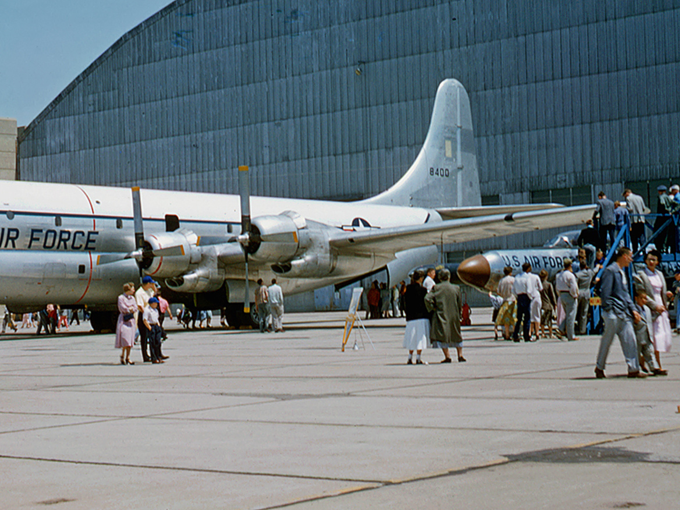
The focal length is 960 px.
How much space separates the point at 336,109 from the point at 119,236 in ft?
110

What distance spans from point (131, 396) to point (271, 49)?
52500 mm

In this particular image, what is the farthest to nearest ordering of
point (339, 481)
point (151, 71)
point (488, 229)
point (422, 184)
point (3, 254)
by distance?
point (151, 71) → point (422, 184) → point (488, 229) → point (3, 254) → point (339, 481)

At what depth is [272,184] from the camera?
2477 inches

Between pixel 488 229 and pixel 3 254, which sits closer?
pixel 3 254

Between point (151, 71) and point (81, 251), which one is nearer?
point (81, 251)

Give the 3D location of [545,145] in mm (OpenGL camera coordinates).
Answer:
(11751, 6263, -55022)

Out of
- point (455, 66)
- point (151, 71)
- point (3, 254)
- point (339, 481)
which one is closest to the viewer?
point (339, 481)

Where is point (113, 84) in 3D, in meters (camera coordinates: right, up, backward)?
(-16.19, 12.19, -68.43)

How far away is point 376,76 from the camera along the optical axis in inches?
2340

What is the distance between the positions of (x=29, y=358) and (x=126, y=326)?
4.02 m

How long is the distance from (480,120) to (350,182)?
29.4ft

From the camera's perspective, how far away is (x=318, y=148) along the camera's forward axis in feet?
201

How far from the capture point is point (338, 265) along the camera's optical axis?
104 feet

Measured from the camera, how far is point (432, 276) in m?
26.7

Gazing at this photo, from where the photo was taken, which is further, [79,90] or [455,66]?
[79,90]

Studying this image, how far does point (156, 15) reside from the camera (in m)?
67.4

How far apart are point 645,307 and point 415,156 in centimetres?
4453

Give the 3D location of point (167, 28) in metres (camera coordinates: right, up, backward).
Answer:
(-11.99, 15.80, -66.78)

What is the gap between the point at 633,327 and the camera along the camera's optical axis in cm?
1286

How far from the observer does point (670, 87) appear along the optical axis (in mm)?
51287

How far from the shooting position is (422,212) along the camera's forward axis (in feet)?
125

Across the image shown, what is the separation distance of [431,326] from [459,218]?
21.3 meters
